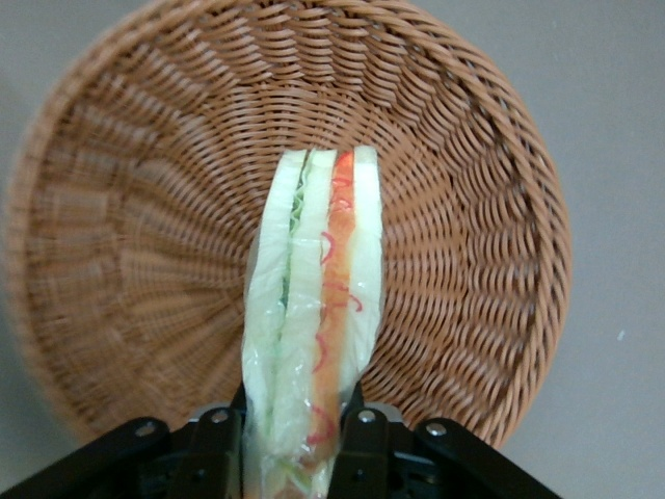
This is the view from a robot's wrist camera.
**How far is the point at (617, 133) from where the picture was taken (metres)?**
0.239 meters

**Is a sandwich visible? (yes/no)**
yes

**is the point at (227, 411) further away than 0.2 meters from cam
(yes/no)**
no

